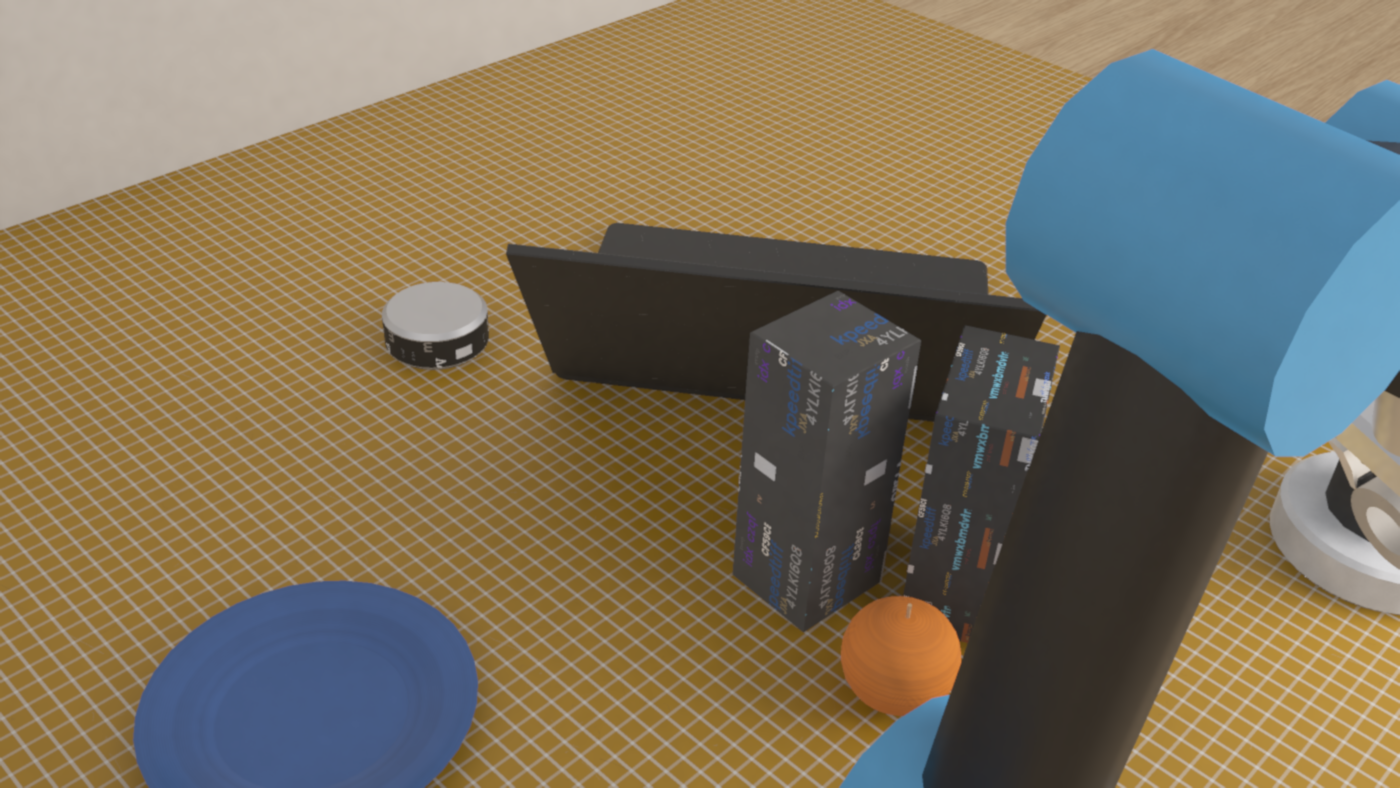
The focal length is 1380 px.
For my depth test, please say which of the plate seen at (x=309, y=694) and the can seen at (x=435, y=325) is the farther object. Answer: the can
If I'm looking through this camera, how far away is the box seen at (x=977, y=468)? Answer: 815 mm
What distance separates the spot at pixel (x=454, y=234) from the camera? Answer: 1286 mm
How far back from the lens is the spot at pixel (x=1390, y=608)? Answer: 928 mm
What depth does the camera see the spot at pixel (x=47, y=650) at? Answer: 864 mm
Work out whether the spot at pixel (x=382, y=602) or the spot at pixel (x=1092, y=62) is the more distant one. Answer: the spot at pixel (x=1092, y=62)
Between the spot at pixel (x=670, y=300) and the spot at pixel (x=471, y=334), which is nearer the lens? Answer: the spot at pixel (x=670, y=300)
